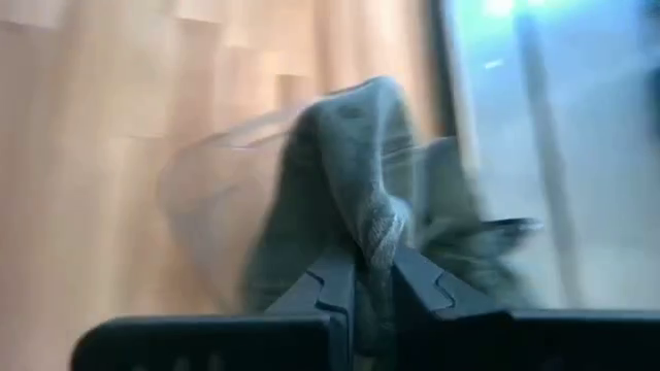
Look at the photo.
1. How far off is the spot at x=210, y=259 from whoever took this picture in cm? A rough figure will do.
about 27 cm
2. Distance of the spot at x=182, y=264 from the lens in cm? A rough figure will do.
about 26 cm
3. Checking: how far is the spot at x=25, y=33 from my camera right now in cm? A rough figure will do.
about 26 cm
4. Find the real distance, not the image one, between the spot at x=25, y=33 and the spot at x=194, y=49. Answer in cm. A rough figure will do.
about 12 cm
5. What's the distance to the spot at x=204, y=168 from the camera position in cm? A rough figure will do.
about 28 cm
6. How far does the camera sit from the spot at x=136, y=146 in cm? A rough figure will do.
about 27 cm
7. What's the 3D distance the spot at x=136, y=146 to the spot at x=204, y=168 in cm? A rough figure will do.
about 5 cm
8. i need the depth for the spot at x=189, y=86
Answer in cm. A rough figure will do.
about 29 cm
